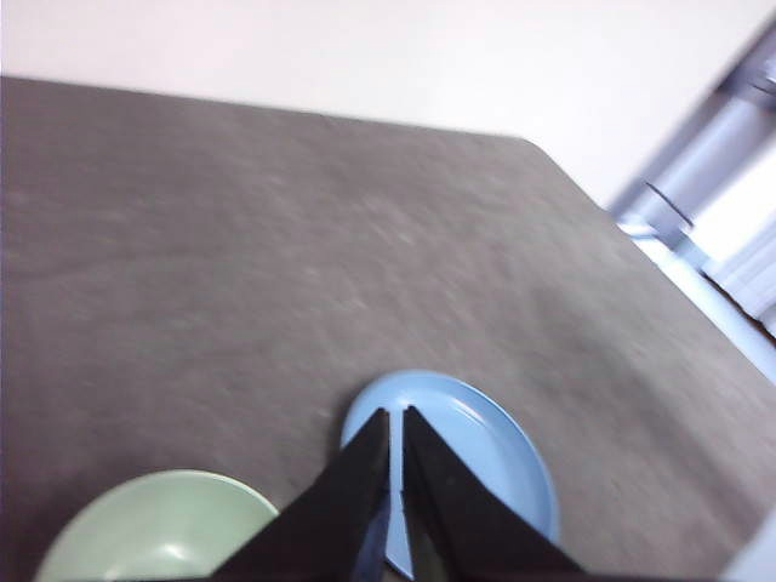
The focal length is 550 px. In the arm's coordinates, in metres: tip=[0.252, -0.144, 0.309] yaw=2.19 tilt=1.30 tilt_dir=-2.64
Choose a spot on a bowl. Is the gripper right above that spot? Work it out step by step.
Bowl: at (158, 534)
Going straight down, the gripper lands: below the image
Error right in the image: about -0.048 m
Error up in the image: about 0.103 m
Image right, in the arm's axes = (cos(yaw), sin(yaw)) = (cos(2.19), sin(2.19)) = (-0.580, 0.814)
Image up, in the arm's axes = (-sin(yaw), cos(yaw)) = (-0.814, -0.580)
Move = error right * image right + error up * image up = -0.048 * (-0.580, 0.814) + 0.103 * (-0.814, -0.580) = (-0.056, -0.099) m
New position = tip + move = (0.252, -0.144) + (-0.056, -0.099) = (0.196, -0.243) m
Length of the move = sqrt((-0.056)^2 + (-0.099)^2) = 0.114 m
Lined up (within 0.02 m)? 0.114 >= 0.02, so no
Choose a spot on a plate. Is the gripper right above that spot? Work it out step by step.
Plate: at (485, 456)
Going straight down, the gripper lands: below the image
Error right in the image: about 0.209 m
Error up in the image: about 0.237 m
Image right, in the arm's axes = (cos(yaw), sin(yaw)) = (cos(2.19), sin(2.19)) = (-0.580, 0.814)
Image up, in the arm's axes = (-sin(yaw), cos(yaw)) = (-0.814, -0.580)
Move = error right * image right + error up * image up = 0.209 * (-0.580, 0.814) + 0.237 * (-0.814, -0.580) = (-0.314, 0.033) m
New position = tip + move = (0.252, -0.144) + (-0.314, 0.033) = (-0.062, -0.111) m
Length of the move = sqrt((-0.314)^2 + 0.033^2) = 0.316 m
Lined up (within 0.02 m)? 0.316 >= 0.02, so no
